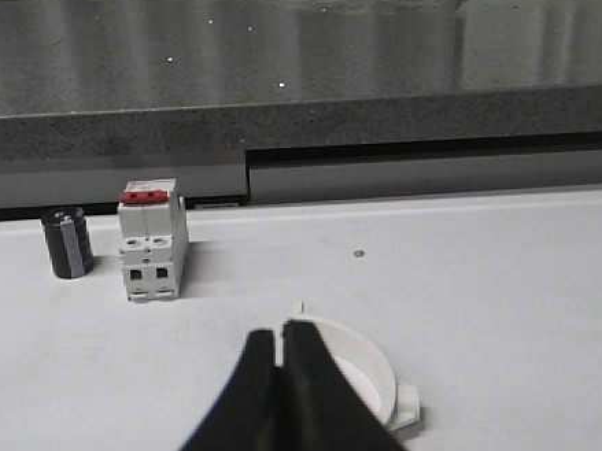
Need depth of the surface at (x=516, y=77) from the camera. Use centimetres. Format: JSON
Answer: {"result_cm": 55.8}
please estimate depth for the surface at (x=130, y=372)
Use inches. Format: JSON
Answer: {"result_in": 15.7}
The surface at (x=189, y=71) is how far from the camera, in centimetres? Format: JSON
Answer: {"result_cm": 61.8}
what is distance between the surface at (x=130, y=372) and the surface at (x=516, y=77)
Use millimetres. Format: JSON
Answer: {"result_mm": 380}
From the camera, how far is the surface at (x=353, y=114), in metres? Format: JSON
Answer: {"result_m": 0.535}
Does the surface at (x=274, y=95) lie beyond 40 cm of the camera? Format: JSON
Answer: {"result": true}
